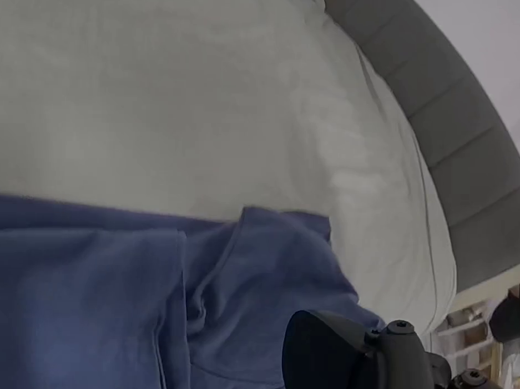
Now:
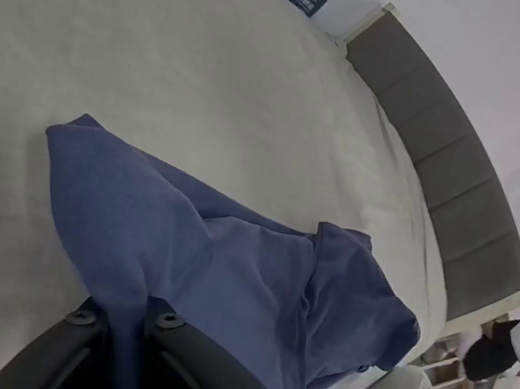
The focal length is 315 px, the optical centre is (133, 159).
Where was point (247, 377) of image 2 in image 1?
on the gripper
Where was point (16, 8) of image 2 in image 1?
out of view
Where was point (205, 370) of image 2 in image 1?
on the gripper
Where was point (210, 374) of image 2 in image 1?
on the gripper
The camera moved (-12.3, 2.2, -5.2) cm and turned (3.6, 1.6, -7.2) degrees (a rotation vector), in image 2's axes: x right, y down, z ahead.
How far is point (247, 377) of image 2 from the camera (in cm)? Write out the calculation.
In image 1: it moves with the camera, so can't triangulate
Estimated depth ≈ 6.0 cm
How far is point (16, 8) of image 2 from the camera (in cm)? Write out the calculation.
In image 1: out of view, so can't triangulate
Estimated depth ≈ 26.1 cm
